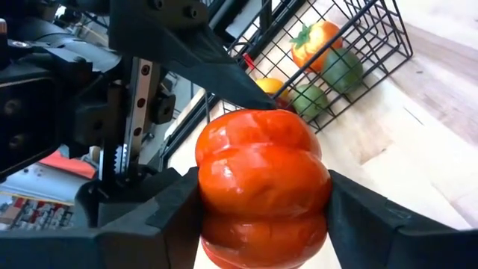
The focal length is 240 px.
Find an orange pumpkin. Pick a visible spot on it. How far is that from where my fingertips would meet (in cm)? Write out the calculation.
Where the fingertips would meet: at (263, 179), depth ≈ 11.0 cm
Orange pumpkin: at (266, 185), depth ≈ 7.9 cm
Forward = object depth - fingertip depth = 7.9 - 11.0 = -3.1 cm
Right of the fingertips ≈ -0.2 cm
Down from the fingertips ≈ -0.3 cm
Distance = sqrt(forward^2 + right^2 + down^2) = sqrt((-3.1)^2 + (-0.2)^2 + (-0.3)^2) = 3.1 cm
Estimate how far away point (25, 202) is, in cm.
515.3
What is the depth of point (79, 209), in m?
0.15
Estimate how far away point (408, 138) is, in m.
0.26
